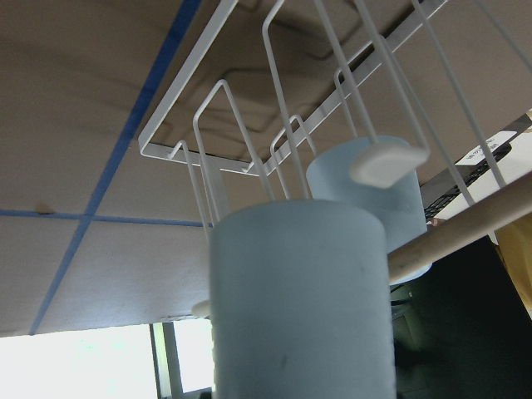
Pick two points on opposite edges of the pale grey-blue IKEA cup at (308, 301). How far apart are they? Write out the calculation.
Physical size ≈ 5.9 cm
Endpoints: (211, 305), (389, 298)
Size in pixels = √((389 - 211)² + (305 - 298)²) = 178 px
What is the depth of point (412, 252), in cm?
17.6
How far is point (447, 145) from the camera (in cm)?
45.9
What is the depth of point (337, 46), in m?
0.18
